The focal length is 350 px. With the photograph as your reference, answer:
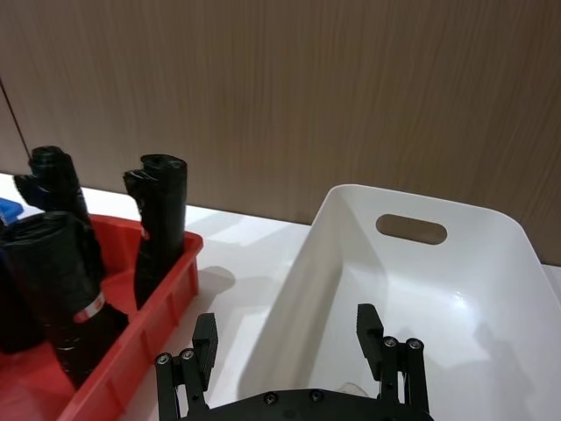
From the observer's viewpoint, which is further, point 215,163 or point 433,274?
point 215,163

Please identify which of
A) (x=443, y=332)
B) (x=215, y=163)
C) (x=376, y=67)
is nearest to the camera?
(x=443, y=332)

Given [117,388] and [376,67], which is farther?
[376,67]

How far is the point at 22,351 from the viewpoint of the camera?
324 mm

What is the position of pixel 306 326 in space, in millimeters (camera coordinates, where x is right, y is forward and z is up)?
(28, 350, -117)

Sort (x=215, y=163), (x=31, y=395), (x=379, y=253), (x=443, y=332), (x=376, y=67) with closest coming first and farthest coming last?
(x=31, y=395)
(x=443, y=332)
(x=376, y=67)
(x=379, y=253)
(x=215, y=163)

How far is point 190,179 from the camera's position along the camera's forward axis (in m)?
0.541

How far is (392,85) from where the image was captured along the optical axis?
394 mm

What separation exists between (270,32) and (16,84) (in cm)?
41.8

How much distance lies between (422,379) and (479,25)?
0.363m

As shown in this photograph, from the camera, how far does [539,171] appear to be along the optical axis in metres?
0.400

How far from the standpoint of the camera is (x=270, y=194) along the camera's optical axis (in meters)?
0.519

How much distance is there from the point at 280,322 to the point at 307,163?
0.269 meters

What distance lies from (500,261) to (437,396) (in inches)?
5.91

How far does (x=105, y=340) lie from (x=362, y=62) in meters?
0.377

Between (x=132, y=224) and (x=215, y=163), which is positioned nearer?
(x=132, y=224)

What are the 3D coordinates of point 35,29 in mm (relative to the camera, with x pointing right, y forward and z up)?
(-339, 477, 253)

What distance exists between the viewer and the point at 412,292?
405 millimetres

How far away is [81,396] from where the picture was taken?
8.67 inches

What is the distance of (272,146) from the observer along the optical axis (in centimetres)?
47.6

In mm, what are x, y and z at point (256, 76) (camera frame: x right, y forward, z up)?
(-28, 432, 168)

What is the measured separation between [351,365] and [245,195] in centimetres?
29.1

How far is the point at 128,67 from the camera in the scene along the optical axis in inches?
18.51
